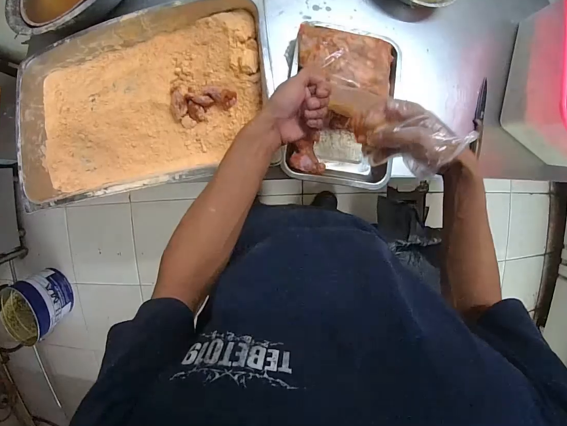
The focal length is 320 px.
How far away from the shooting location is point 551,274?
1.43 meters

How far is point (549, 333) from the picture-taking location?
1.39 m

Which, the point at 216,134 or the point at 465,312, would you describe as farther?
the point at 216,134

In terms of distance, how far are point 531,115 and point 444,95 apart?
0.705 feet

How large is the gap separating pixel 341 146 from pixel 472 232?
328mm

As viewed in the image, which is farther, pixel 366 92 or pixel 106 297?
pixel 106 297

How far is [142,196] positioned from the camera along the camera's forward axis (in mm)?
1346

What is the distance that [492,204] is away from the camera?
1472 mm

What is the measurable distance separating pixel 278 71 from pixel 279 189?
0.82 m

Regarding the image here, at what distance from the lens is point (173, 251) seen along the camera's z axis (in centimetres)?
37.0

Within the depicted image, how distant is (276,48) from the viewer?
565mm

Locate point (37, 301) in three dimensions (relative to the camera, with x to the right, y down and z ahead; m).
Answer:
(-1.100, 0.371, 1.055)

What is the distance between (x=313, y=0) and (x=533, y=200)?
1.78m

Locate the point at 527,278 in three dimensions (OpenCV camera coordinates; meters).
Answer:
(1.515, 0.400, 1.527)

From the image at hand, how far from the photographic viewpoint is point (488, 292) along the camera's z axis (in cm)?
34.1

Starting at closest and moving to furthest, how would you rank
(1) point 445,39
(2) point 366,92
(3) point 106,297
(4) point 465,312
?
(4) point 465,312 < (2) point 366,92 < (1) point 445,39 < (3) point 106,297

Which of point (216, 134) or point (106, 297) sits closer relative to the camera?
point (216, 134)

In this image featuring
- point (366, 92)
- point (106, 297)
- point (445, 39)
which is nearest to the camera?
point (366, 92)

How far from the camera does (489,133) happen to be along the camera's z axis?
1.967ft

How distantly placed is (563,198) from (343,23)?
1.67 meters

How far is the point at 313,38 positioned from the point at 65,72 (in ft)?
1.73

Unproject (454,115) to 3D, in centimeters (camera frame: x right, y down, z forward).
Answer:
(37.3, -21.9, 60.7)

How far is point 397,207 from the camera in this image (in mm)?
1146
